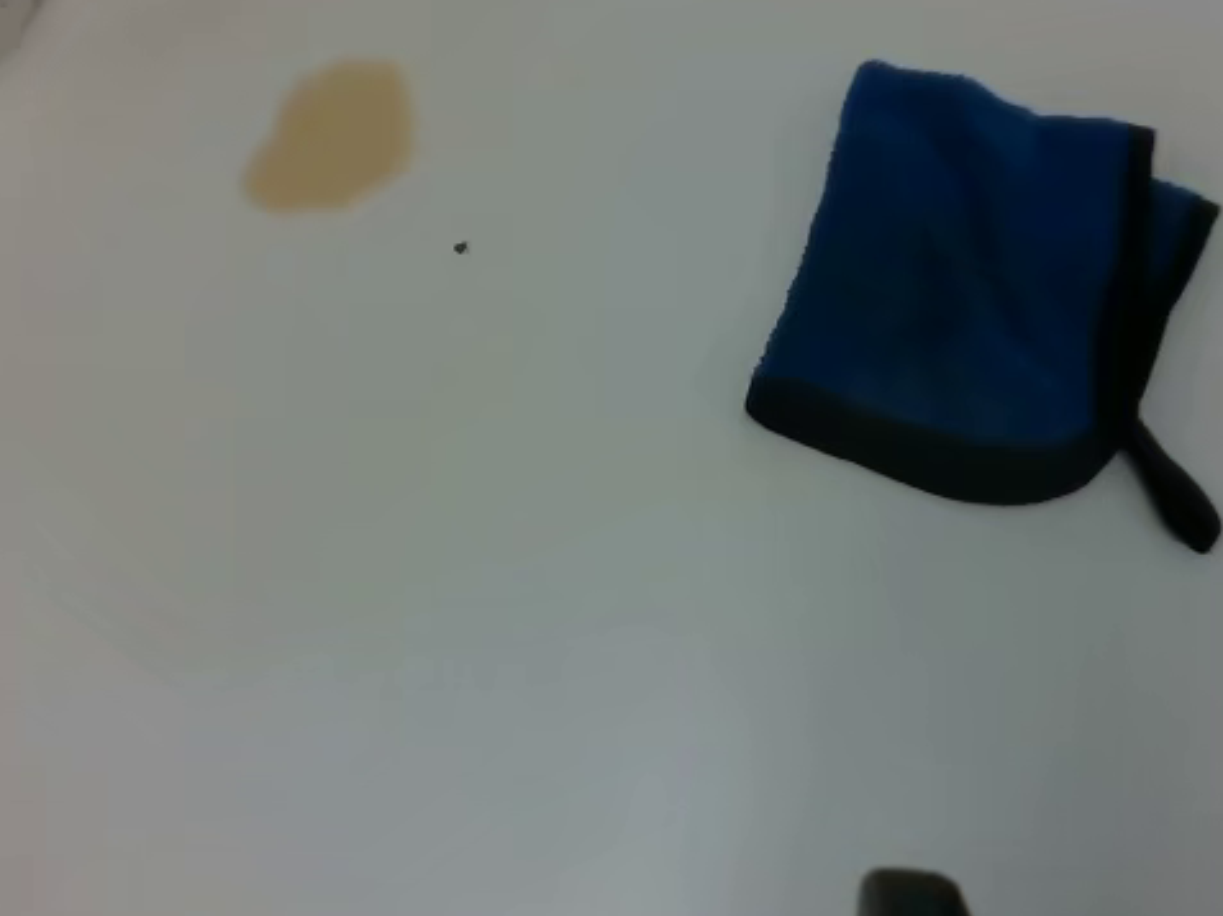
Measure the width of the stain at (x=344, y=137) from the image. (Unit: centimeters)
4.4 centimeters
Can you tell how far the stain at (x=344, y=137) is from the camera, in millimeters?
485 millimeters
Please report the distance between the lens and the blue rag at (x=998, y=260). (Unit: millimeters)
452 millimeters
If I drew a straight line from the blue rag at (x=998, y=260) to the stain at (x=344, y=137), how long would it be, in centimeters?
20.3 centimeters
